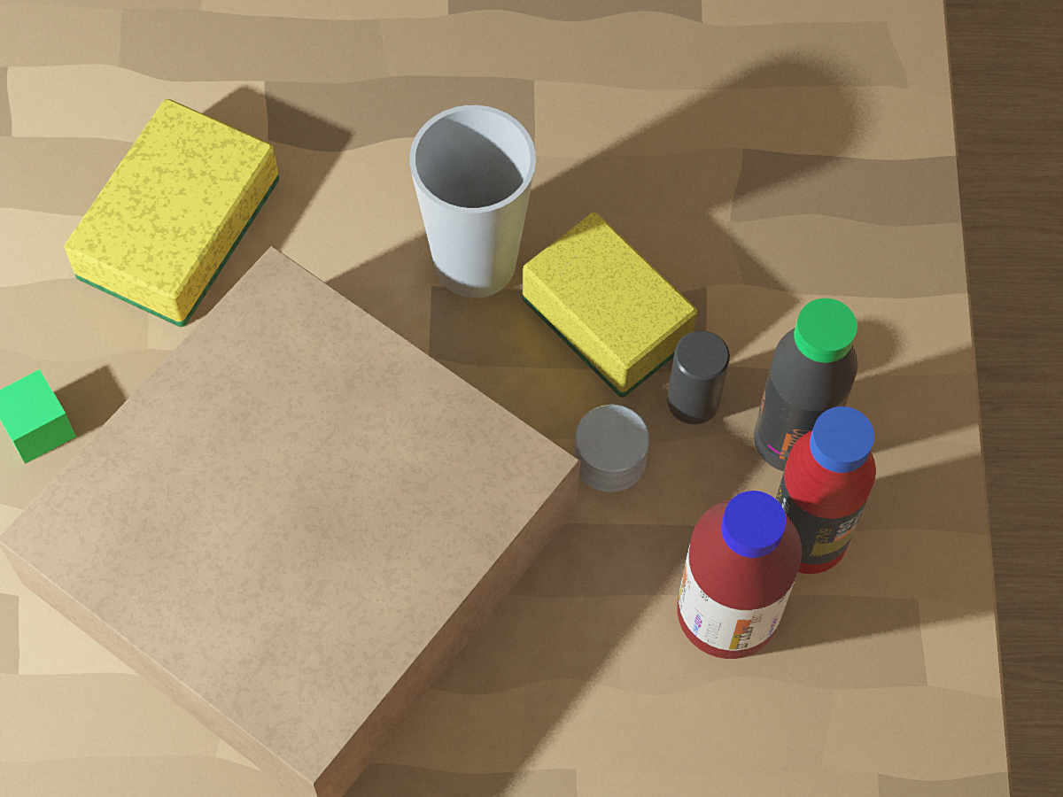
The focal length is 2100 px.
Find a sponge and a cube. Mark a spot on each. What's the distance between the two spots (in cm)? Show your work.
Sponge: at (173, 212), depth: about 119.0 cm
Cube: at (34, 416), depth: about 114.1 cm
Difference across the image: about 13.4 cm
Depth difference = 119.0 - 114.1 = 4.9 cm
Straight-line distance = sqrt(difference across the image^2 + depth difference^2) = sqrt(13.4^2 + 4.9^2) = 14.3 cm
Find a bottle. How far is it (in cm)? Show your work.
Location: (738, 576)
Edge pixels: (687, 557), (790, 591)
Size in pixels = sqrt((790 - 687)^2 + (591 - 557)^2) = 108 px
Actual size: about 5.4 cm
Depth = focal length * actual size / size in pixels = 2100 * 5.4 / 108 = 105.0 cm
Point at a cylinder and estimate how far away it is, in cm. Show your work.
Location: (697, 376)
Edge pixels: (672, 371), (724, 383)
Size in pixels = sqrt((724 - 672)^2 + (383 - 371)^2) = 53 px
Actual size: about 2.9 cm
Depth = focal length * actual size / size in pixels = 2100 * 2.9 / 53 = 114.9 cm
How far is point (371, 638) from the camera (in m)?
1.052
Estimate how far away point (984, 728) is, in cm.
110.6
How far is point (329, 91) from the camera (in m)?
1.271
